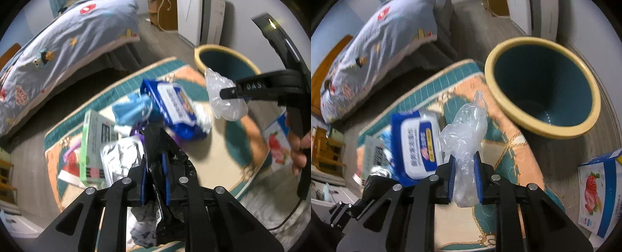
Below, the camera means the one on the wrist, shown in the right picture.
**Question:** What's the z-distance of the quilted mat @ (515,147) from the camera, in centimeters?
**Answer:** 17.3

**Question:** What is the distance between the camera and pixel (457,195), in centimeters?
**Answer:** 10.4

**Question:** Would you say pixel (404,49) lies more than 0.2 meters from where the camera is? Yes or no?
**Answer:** yes

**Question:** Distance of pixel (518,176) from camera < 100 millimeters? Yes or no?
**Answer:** no

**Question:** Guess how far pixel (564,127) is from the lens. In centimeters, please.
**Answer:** 13.0

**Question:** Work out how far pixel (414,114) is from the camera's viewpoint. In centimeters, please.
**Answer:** 19.2

